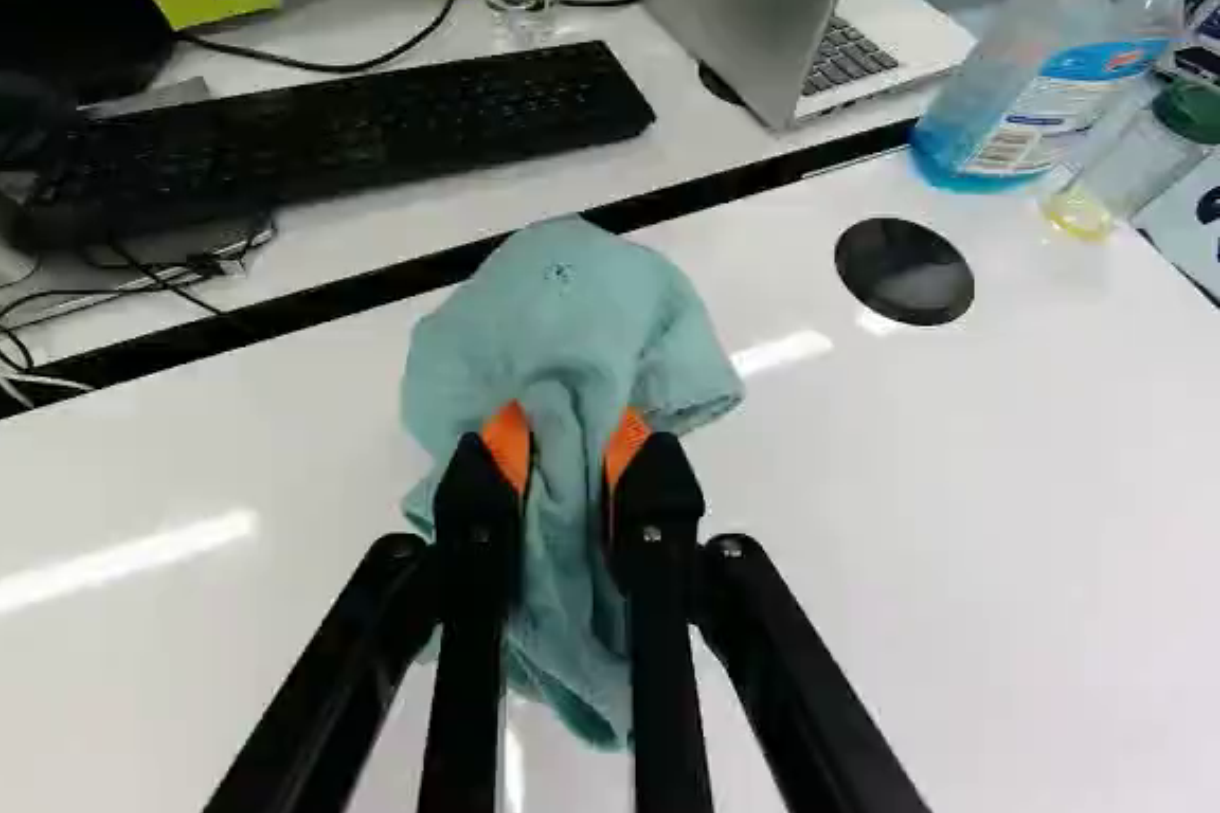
Query: What's the camera's distance to the green towel @ x=555, y=310, in cm?
Result: It's 14.0 cm away.
Query: How long is the keyboard @ x=342, y=140 physically, in cm?
Result: 43.4 cm or so.
